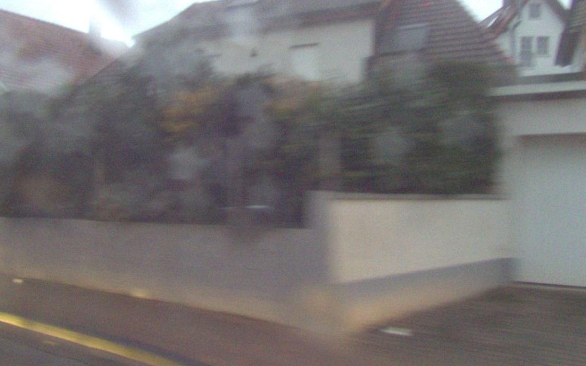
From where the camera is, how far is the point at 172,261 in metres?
6.70

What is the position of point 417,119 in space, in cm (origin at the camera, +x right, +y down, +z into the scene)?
(135, -68, 633)

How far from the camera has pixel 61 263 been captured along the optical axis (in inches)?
316

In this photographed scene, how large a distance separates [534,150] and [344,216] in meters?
4.22

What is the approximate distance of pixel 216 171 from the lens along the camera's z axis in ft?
26.5

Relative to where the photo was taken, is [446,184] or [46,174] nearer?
[446,184]

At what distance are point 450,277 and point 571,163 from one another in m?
2.72

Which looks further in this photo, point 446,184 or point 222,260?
point 446,184

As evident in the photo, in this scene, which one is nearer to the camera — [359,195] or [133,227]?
[359,195]

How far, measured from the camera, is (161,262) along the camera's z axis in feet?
22.4

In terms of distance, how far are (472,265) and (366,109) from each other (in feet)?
8.76

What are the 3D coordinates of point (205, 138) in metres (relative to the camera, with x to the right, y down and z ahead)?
(-1.11, -0.55, 6.98)

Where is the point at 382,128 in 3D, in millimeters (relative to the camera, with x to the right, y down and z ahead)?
(934, -567, 6075)

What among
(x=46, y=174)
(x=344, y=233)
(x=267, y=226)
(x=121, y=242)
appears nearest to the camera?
(x=344, y=233)

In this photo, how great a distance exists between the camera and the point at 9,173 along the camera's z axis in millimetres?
8928

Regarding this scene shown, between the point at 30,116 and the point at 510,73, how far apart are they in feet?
23.5

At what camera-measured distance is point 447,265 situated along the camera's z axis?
22.6 ft

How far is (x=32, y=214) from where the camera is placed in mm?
8782

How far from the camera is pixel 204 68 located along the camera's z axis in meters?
9.41

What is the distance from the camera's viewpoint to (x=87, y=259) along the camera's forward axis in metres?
7.68

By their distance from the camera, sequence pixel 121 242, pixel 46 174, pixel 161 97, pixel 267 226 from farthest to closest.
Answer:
pixel 161 97 → pixel 46 174 → pixel 121 242 → pixel 267 226

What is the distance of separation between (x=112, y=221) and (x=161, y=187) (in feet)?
3.34

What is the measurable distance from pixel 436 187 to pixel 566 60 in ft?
110
